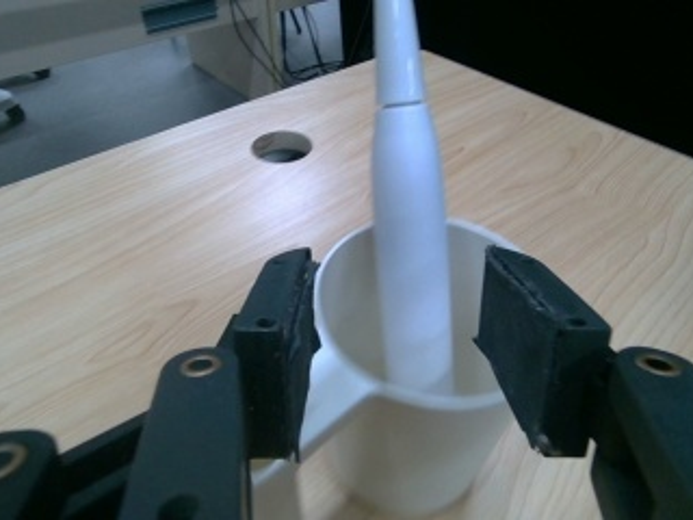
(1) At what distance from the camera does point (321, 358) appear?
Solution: 12 cm
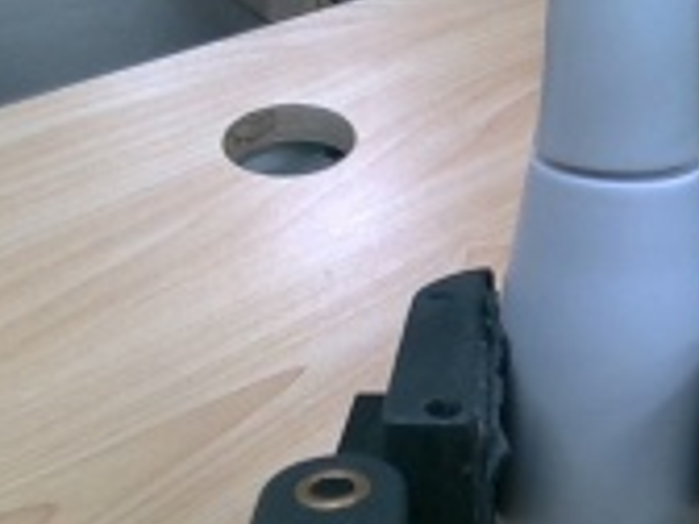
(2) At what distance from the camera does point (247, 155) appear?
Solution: 35 cm
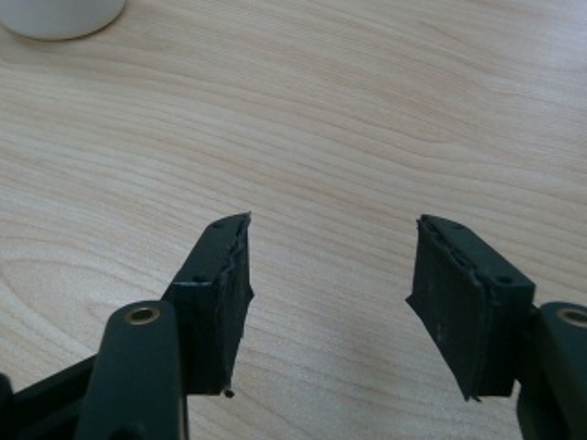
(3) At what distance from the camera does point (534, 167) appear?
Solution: 18 cm
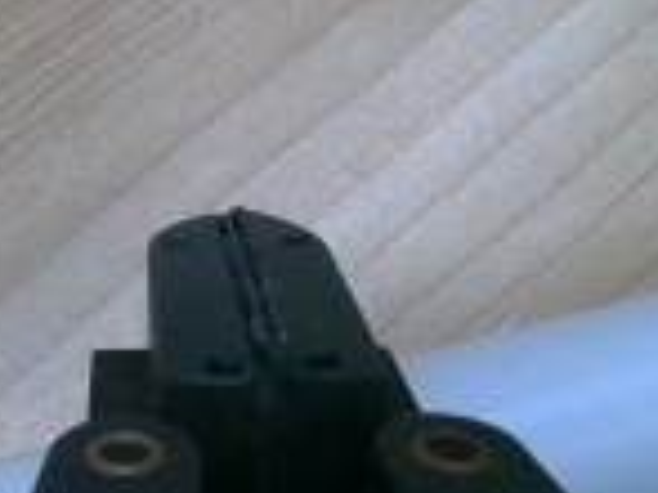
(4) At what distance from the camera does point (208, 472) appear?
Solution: 8 cm
